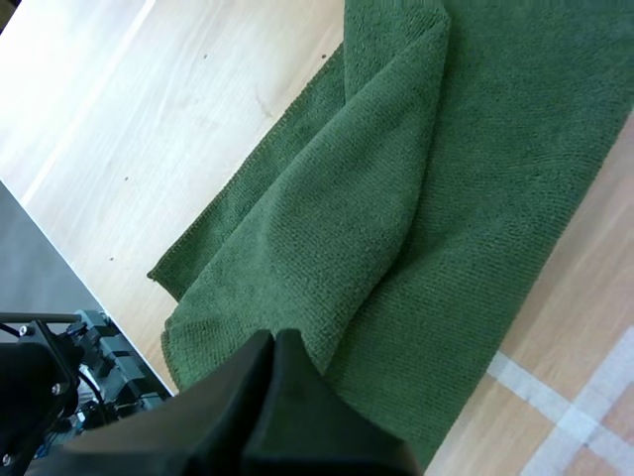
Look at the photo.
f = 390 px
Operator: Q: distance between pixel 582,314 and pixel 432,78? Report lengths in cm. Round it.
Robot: 14 cm
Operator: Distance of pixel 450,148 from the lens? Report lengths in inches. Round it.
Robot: 8 in
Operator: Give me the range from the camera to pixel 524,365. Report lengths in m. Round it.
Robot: 0.18 m
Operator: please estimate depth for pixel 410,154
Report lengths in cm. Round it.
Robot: 19 cm
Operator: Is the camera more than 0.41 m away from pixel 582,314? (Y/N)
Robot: N
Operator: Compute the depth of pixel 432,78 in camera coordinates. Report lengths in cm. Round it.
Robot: 20 cm
